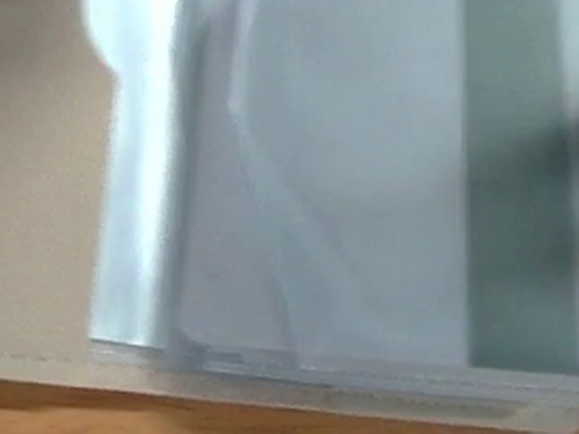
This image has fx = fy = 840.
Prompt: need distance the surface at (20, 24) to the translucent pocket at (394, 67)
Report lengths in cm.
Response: 5 cm

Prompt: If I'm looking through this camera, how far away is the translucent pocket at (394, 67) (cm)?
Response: 12 cm

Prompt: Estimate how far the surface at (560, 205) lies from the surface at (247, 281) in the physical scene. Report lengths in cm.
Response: 4 cm

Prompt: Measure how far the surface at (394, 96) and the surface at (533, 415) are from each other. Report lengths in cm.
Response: 7 cm

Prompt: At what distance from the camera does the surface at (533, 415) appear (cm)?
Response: 16 cm

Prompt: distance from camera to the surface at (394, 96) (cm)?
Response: 12 cm

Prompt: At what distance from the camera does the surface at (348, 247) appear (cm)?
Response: 12 cm

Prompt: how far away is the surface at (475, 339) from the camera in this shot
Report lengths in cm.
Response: 12 cm

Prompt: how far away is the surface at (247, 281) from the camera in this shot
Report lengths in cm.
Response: 12 cm

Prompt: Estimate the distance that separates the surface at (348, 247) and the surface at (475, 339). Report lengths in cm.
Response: 2 cm

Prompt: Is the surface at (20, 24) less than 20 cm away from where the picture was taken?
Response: Yep

